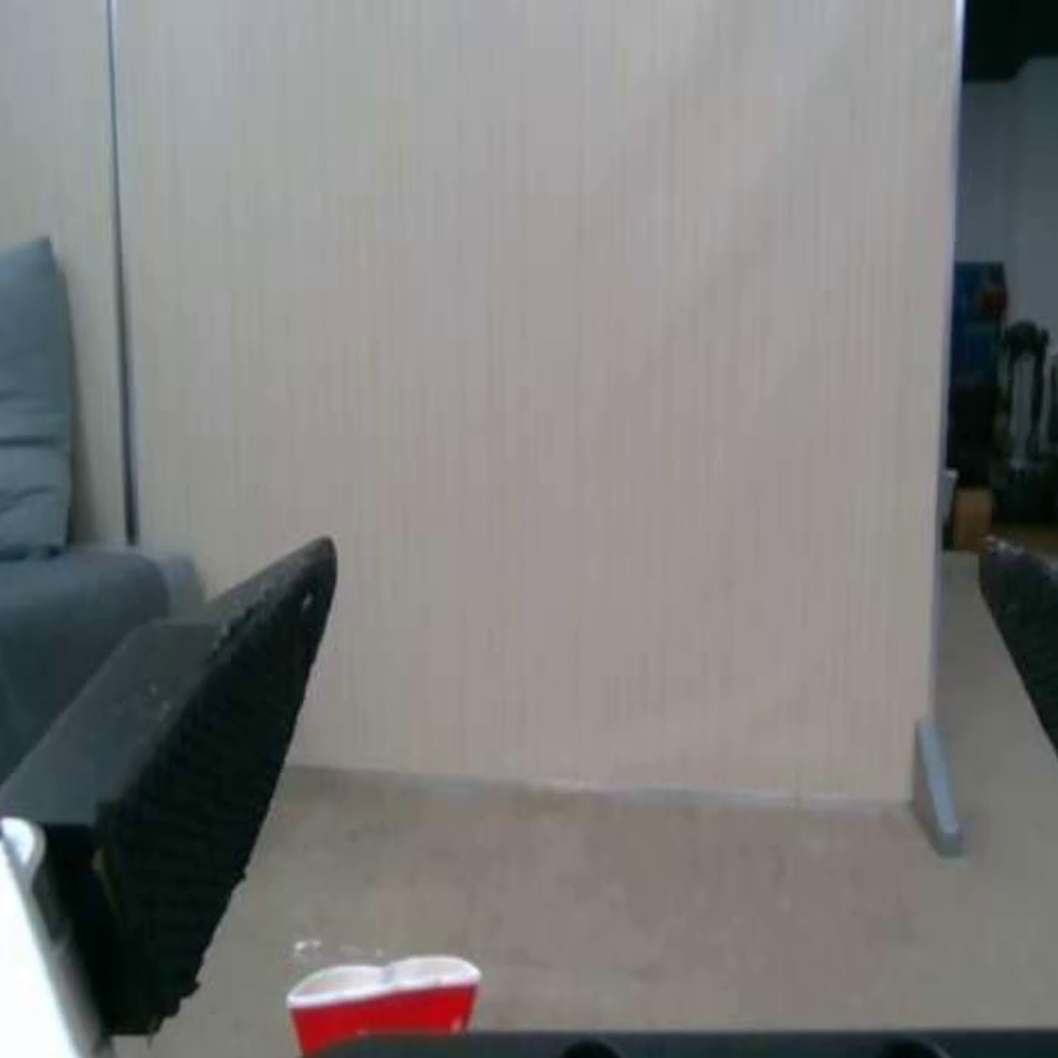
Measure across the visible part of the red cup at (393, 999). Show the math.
True span ≈ 14.0 cm
Edge pixels: (292, 1015), (476, 986)
Apparent span = √((476 - 292)² + (1015 - 986)²) = 186 px
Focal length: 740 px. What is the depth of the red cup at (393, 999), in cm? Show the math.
Distance from the camera = focal length × true span / apparent span = 740 × 14.0 / 186 = 55.7 cm
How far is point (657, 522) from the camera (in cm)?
117.9
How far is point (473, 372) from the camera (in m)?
1.17
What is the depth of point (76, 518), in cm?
123.3
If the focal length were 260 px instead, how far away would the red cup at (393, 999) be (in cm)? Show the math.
Distance from the camera = focal length × true span / apparent span = 260 × 14.0 / 186 = 19.6 cm
